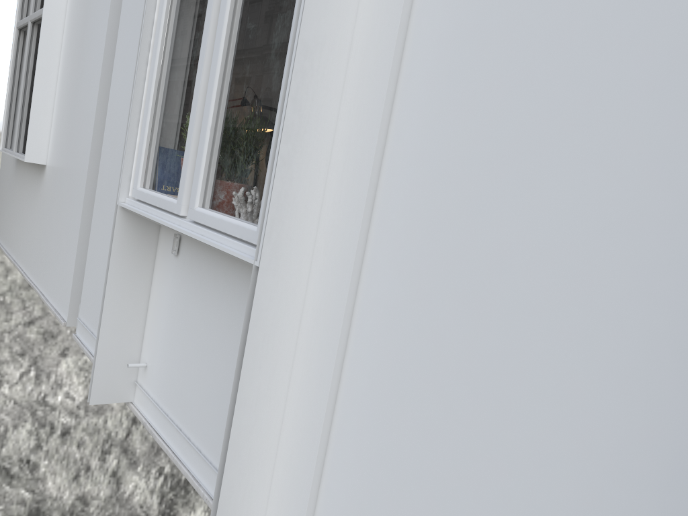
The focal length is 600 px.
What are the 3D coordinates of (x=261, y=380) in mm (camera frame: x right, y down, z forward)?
(-203, 308, 1470)

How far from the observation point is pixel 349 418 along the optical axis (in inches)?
54.0

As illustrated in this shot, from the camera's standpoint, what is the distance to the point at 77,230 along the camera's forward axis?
326 cm

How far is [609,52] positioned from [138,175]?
5.62ft

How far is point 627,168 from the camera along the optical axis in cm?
91

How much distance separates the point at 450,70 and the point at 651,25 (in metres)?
0.40

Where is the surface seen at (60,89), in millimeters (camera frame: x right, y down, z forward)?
(-1823, -1068, 3827)

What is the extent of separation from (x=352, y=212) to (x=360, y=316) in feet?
0.78

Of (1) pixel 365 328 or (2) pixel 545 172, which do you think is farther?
(1) pixel 365 328

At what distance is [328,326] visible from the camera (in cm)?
141

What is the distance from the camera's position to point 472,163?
115cm

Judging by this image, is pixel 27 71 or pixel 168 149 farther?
pixel 27 71

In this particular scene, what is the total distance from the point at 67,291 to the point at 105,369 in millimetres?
1201

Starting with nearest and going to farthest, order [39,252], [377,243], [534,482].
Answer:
[534,482] → [377,243] → [39,252]

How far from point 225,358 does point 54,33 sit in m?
3.05

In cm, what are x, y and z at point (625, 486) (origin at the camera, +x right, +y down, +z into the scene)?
(41, 34, 88)

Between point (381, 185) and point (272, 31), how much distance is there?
545mm

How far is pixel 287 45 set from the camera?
149 cm

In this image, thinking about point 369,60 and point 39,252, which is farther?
point 39,252

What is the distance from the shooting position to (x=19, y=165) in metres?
4.69

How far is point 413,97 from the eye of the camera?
4.22 ft

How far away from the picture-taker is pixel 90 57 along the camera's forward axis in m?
3.32

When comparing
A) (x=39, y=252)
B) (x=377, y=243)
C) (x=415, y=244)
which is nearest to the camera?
(x=415, y=244)
